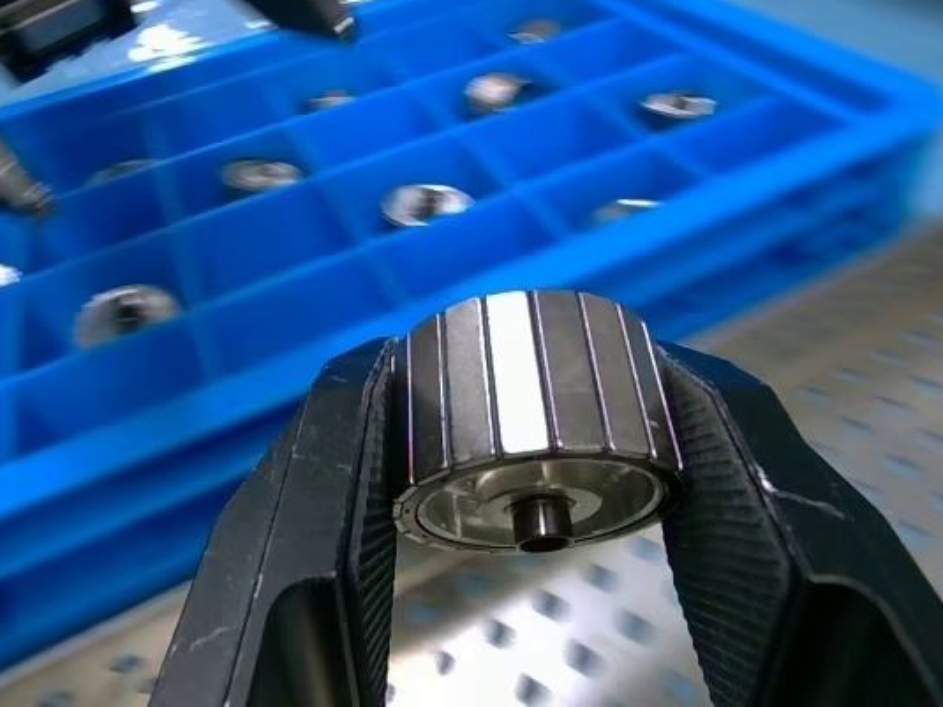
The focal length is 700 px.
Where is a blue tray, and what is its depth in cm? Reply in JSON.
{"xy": [57, 476], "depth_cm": 14.4}
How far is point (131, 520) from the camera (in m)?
0.15
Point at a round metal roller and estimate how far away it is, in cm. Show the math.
Pixel: (531, 402)
Edge pixels: (406, 422), (670, 422)
Apparent size = 670 - 406 = 264 px
Real size ~ 3.0 cm
Distance = focal length * real size / apparent size = 700 * 3.0 / 264 = 8.0 cm
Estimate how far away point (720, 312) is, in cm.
21.2
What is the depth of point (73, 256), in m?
0.27
